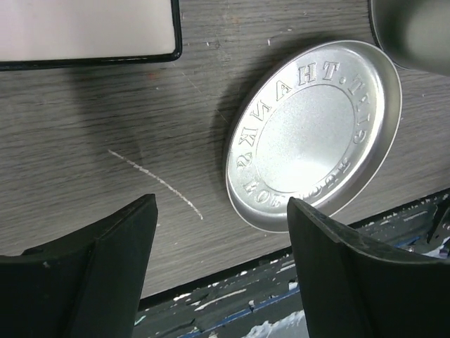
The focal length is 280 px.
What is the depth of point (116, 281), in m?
0.094
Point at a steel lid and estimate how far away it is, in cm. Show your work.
Position in the image: (311, 137)
Endpoints: (236, 211), (388, 58)
Size in pixels = √((388 − 236)² + (211 − 58)²) = 216 px
Real size ≈ 14.0 cm
Distance = focal length × real size ÷ size in pixels = 280 × 14.0 ÷ 216 = 18.1 cm
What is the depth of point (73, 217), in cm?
15.3
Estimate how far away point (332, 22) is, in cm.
15.4
